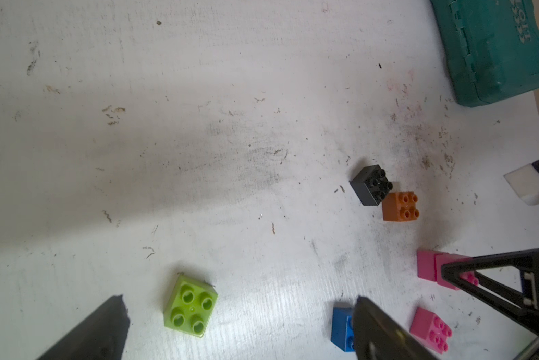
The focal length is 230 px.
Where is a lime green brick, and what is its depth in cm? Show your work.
Pixel: (191, 306)
Opposite edges: (169, 298), (211, 314)
Size in pixels = sqrt((211 - 169)**2 + (314 - 298)**2) = 45 px
Real size ~ 3.5 cm
Distance from the camera = focal length * real size / size in pixels = 230 * 3.5 / 45 = 17.9 cm
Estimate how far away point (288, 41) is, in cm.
25.5
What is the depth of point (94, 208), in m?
0.177
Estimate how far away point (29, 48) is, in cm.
17.3
